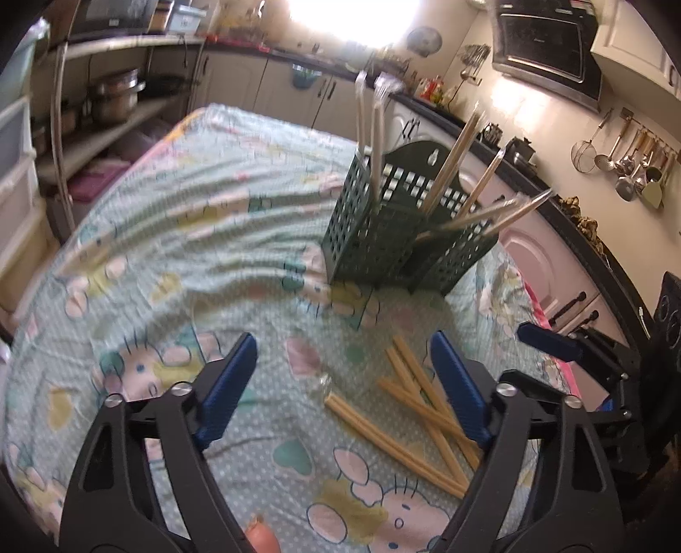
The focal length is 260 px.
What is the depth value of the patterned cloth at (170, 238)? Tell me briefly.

From the lens, the patterned cloth at (170, 238) is about 23cm away.

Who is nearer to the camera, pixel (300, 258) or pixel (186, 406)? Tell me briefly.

Depth-wise, of pixel (300, 258) and pixel (186, 406), the nearer is pixel (186, 406).

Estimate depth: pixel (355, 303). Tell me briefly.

From the viewpoint of this photo, pixel (355, 303) is 27cm away.

